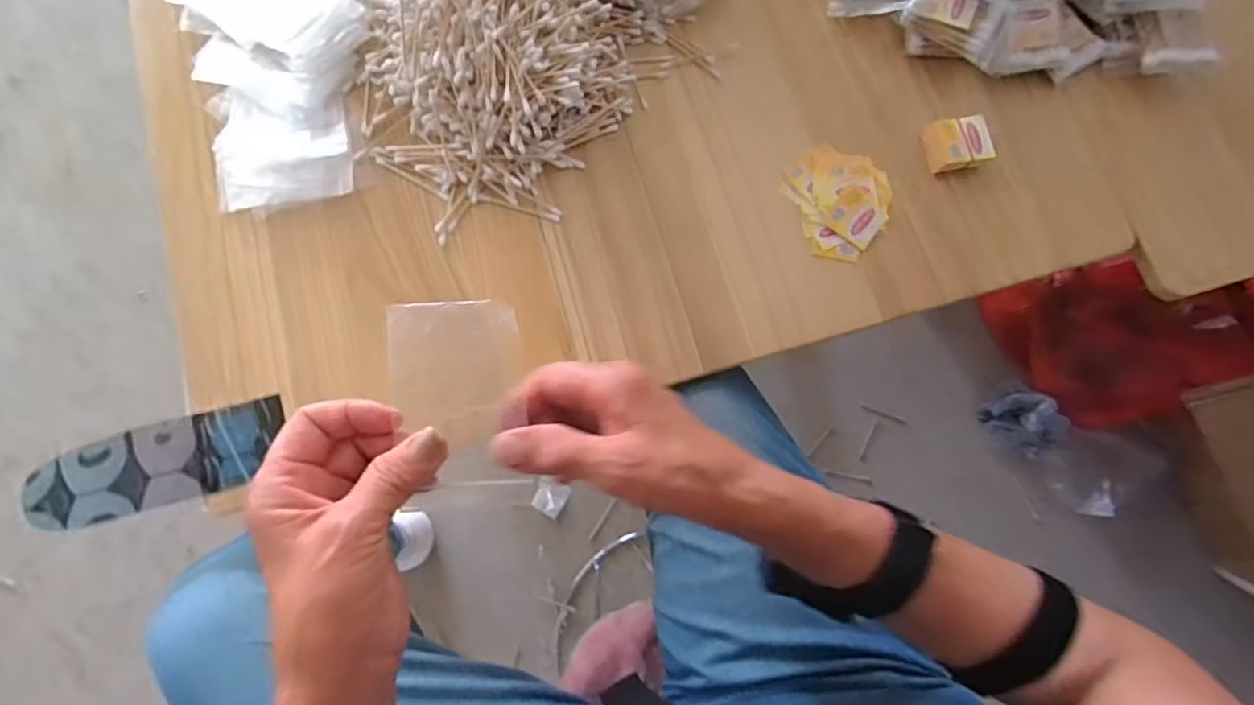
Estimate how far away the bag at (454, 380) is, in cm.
30.8
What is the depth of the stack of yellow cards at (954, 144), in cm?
50.9
